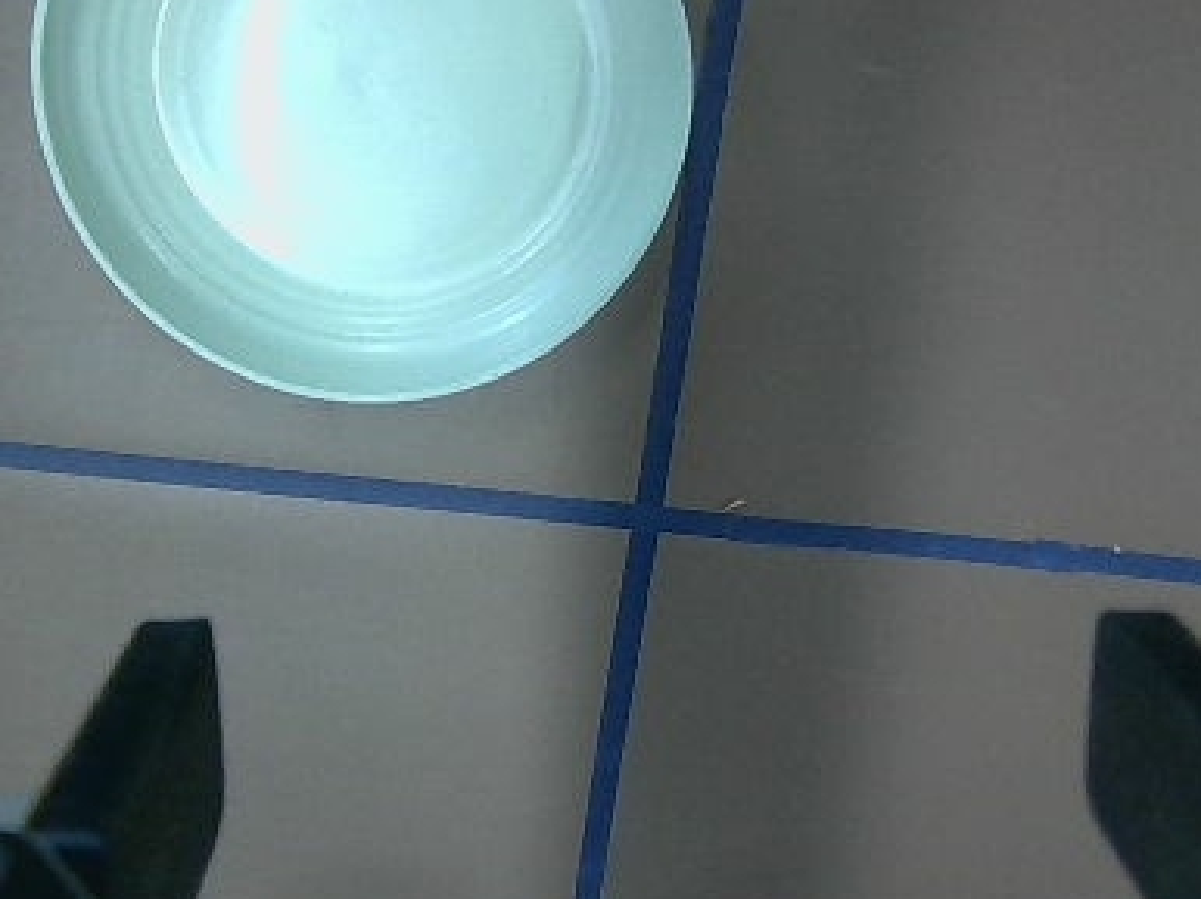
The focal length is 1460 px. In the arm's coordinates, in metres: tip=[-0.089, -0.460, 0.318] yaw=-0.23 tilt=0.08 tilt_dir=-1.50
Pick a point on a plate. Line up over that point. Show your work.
Plate: pixel (359, 32)
Going straight down, the gripper lands at: (579, 137)
Gap right in the image ≈ -0.066 m
Gap up in the image ≈ 0.034 m
Image right, in the arm's axes = (cos(yaw), sin(yaw)) = (cos(-0.23), sin(-0.23)) = (0.974, -0.228)
Image up, in the arm's axes = (-sin(yaw), cos(yaw)) = (0.228, 0.974)
Move = gap right · image right + gap up · image up = -0.066 · (0.974, -0.228) + 0.034 · (0.228, 0.974) = (-0.057, 0.048) m
Target = tip + move = (-0.089, -0.460) + (-0.057, 0.048) = (-0.146, -0.412) m
Distance to move = √((-0.057)² + 0.048²) = 0.075 m
Lined up before the move (within 0.02 m)? 0.075 ≥ 0.02, so no
